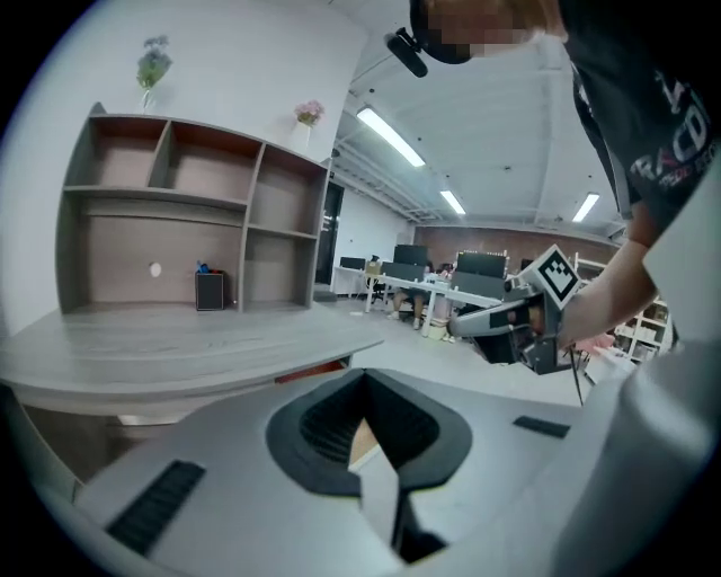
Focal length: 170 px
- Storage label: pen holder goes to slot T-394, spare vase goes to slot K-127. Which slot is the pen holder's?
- The pen holder goes to slot T-394.
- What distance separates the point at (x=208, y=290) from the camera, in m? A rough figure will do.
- 0.4 m
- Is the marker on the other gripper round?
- No, the black-and-white marker is square.
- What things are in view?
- In view are a desk with a shelf unit, a dark pen holder, two vases of flowers, a person, a gripper with a square marker, office desks, monitors and ceiling lights.
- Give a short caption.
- A wide-angle gripper view of a wooden desk with shelves in an open office, with a person holding another gripper.
